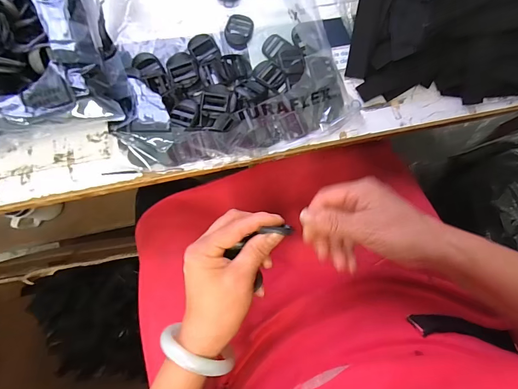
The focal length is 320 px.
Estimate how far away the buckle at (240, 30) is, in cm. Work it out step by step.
Opposite edges: (238, 14), (238, 50)
Actual size ≈ 4.4 cm
Size in the image = 50 - 14 = 36 px
Distance from the camera = focal length × actual size / size in the image = 320 × 4.4 / 36 = 39.1 cm
